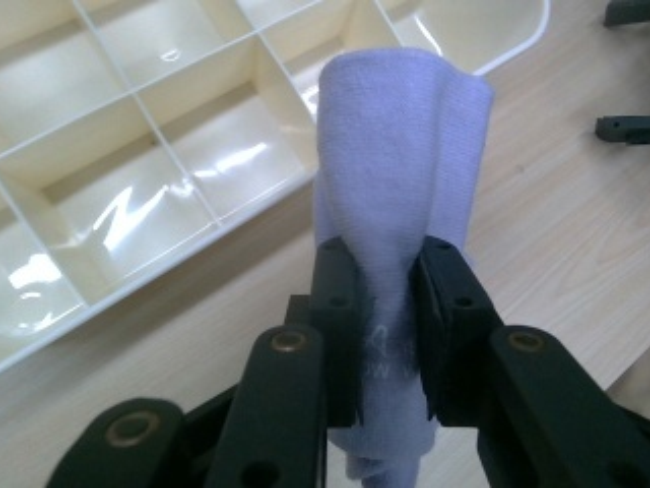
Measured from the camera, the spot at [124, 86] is 19.0 cm away.
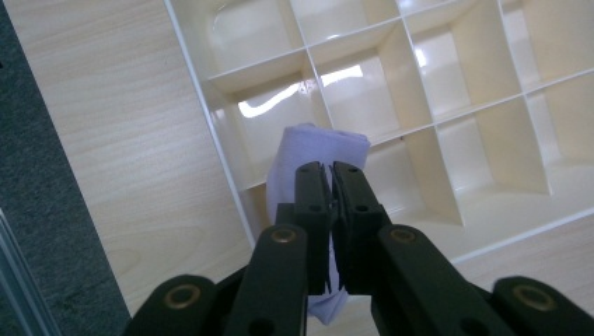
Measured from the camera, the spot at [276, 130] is 21.6 cm away.
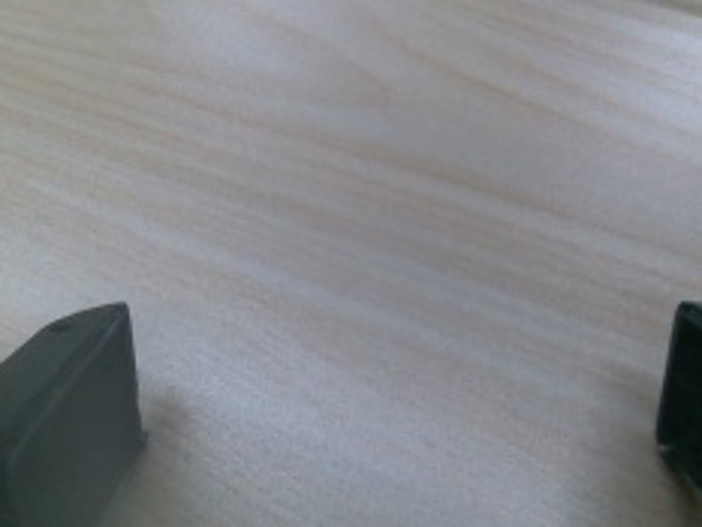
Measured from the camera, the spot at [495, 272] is 11.4 cm away.
